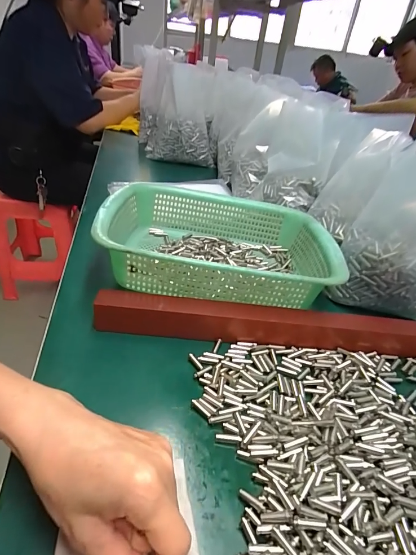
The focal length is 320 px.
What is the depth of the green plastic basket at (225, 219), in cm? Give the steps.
Opposite edges: (90, 232), (346, 263)
Physical span ≈ 35.8 cm
Span in the image = √((346 − 90)² + (263 − 232)²) = 258 px
Distance = focal length × physical span / span in the image = 320 × 35.8 / 258 = 44.4 cm
